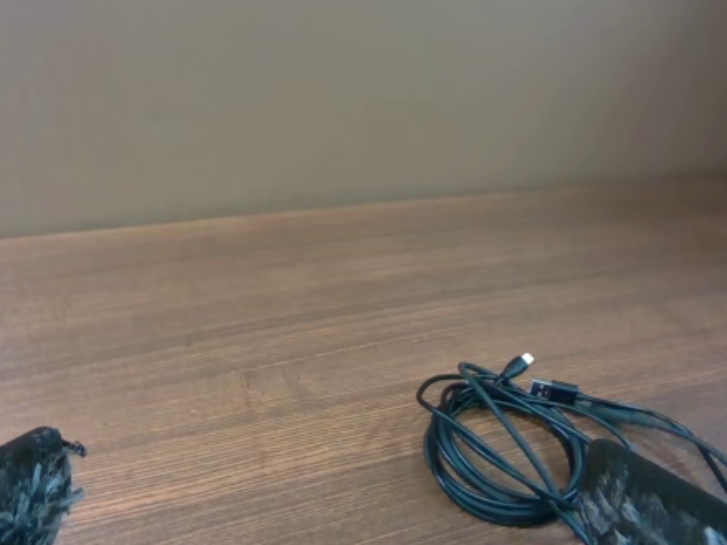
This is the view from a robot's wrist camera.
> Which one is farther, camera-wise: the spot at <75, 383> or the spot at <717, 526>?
The spot at <75, 383>.
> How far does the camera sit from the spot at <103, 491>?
11.3in.
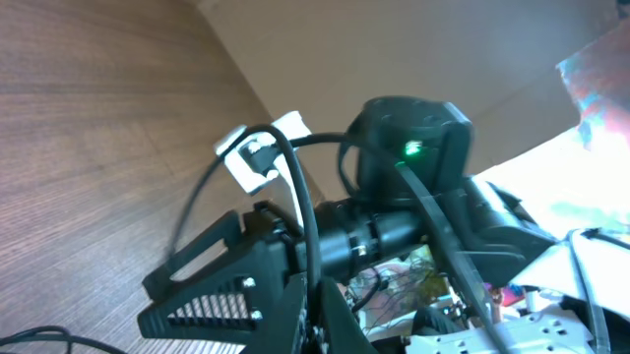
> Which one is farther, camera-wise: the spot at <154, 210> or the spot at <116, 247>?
The spot at <154, 210>.
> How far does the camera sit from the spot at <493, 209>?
8.7in.
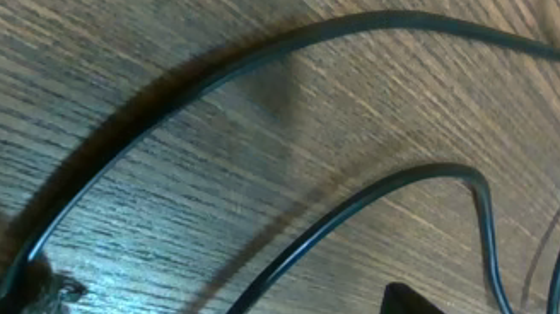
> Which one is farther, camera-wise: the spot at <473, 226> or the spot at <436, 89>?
The spot at <473, 226>.
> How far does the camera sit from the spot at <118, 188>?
3.7in.
